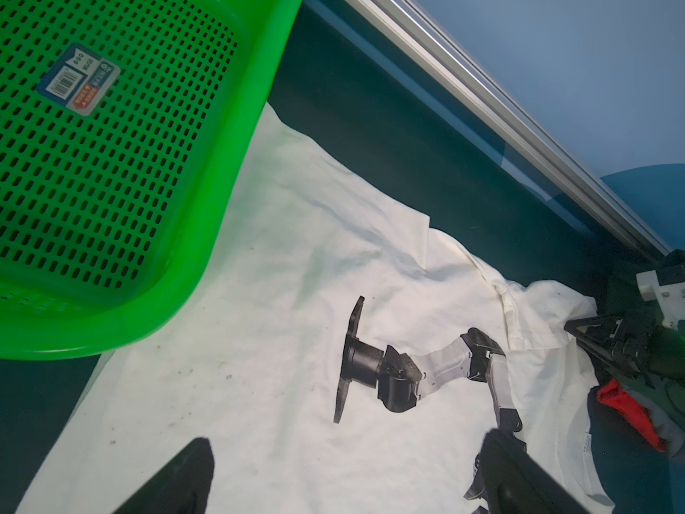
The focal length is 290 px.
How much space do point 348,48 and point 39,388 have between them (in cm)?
44.4

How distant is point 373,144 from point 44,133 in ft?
1.001

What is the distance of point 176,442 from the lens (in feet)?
0.684

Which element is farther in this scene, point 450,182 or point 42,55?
point 450,182

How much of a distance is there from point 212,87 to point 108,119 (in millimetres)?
92

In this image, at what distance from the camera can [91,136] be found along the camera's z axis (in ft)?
0.757

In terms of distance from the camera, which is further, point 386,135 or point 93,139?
point 386,135

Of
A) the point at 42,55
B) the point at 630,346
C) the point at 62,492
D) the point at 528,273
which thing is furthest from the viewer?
the point at 528,273

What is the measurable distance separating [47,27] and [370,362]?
1.259 feet

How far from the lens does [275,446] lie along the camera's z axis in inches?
9.32

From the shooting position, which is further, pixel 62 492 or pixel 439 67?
pixel 439 67

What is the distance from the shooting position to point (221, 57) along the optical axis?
0.302 m

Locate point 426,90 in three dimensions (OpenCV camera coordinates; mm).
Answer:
(120, -222, 421)

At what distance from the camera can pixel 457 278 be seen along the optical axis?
0.371 meters

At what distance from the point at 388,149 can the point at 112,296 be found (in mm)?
324

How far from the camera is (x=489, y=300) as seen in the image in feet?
1.281

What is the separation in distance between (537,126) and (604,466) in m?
0.489

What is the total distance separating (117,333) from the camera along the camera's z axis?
0.459 feet

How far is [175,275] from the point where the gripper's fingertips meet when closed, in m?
0.119

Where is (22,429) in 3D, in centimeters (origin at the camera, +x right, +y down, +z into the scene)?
(-20.4, 10.3, 17.7)

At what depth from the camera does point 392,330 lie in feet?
1.027

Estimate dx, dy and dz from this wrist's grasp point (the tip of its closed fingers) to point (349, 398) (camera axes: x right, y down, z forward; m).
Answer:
(0.008, 0.075, 0.183)

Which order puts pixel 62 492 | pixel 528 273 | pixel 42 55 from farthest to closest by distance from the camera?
pixel 528 273 → pixel 42 55 → pixel 62 492

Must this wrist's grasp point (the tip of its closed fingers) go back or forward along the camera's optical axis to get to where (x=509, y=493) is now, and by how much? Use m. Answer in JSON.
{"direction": "back", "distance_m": 0.019}

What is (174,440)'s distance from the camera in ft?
0.683

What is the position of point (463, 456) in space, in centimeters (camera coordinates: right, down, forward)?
(13.7, 21.3, 31.7)

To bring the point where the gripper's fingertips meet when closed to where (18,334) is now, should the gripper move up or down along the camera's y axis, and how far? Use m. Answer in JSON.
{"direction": "up", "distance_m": 0.024}
